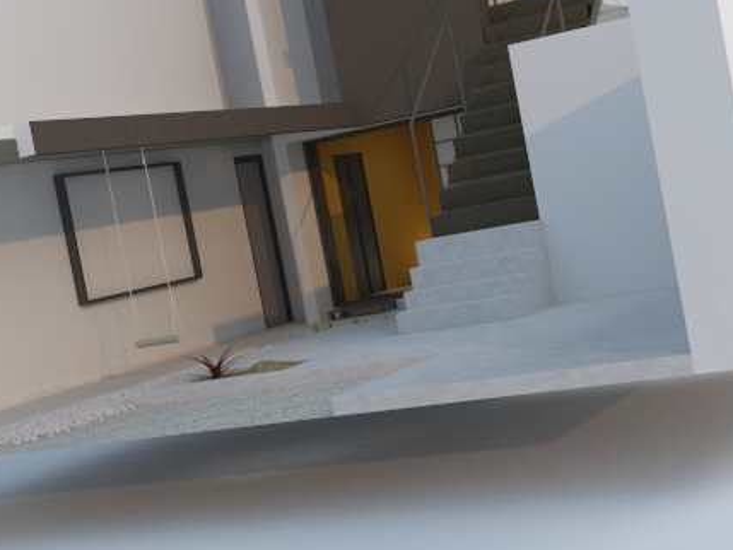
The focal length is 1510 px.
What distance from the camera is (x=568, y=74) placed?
41.2ft

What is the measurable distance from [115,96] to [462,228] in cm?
436

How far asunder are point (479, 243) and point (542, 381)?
4.43 meters

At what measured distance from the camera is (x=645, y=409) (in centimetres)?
1123

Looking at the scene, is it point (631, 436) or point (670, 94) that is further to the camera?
point (631, 436)

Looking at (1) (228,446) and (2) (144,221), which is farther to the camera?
(2) (144,221)

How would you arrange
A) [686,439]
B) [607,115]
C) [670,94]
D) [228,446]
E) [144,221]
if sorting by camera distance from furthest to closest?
[144,221]
[228,446]
[607,115]
[686,439]
[670,94]

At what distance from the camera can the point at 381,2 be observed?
15690 millimetres

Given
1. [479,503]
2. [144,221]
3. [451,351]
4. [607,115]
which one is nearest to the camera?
[479,503]

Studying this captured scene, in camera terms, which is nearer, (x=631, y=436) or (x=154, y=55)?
(x=631, y=436)

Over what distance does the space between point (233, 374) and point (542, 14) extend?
16.6ft

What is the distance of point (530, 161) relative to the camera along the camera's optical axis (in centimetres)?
1283

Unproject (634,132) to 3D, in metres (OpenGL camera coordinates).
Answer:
(2.21, 1.18, -12.36)

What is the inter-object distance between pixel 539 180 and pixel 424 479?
142 inches

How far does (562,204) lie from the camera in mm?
12736

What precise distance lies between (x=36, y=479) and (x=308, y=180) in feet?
16.4

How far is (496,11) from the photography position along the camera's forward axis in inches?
605

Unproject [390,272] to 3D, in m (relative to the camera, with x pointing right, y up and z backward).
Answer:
(0.30, 0.03, -18.51)

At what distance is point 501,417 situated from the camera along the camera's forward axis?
1216 centimetres

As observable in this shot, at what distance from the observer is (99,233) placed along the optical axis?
15123 mm

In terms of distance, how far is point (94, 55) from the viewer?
15487 millimetres

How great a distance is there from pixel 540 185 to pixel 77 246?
468cm

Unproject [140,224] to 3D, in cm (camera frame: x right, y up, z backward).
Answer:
(-233, 52, -1571)
